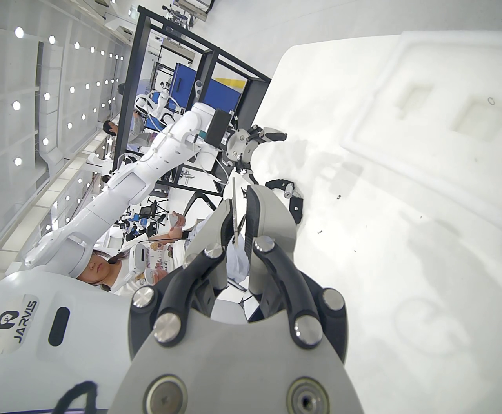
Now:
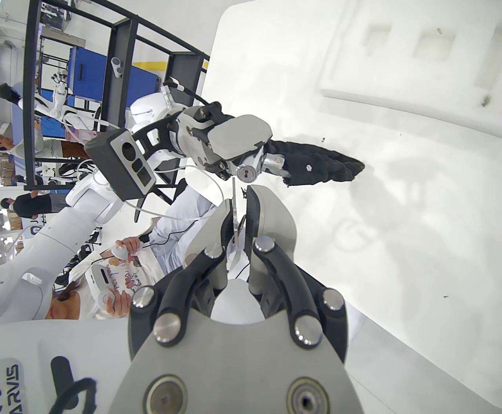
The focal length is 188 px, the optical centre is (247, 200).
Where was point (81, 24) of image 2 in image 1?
hidden
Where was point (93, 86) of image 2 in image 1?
[184, 97]
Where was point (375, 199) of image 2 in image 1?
[374, 281]
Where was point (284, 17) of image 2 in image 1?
[333, 63]
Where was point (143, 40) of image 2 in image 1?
[227, 66]
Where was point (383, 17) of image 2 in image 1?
[427, 76]
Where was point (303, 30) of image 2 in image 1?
[347, 78]
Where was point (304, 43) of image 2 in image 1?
[345, 92]
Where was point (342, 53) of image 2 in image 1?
[373, 112]
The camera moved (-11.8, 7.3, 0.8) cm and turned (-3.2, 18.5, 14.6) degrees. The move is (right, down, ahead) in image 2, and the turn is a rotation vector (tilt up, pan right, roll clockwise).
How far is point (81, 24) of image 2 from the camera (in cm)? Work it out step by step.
Same point in image 1: hidden, so can't triangulate
Depth ~ 351.2 cm
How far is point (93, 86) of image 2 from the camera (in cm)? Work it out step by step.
Same point in image 1: (184, 97)
Lens distortion: too large to triangulate
Depth ~ 137.6 cm
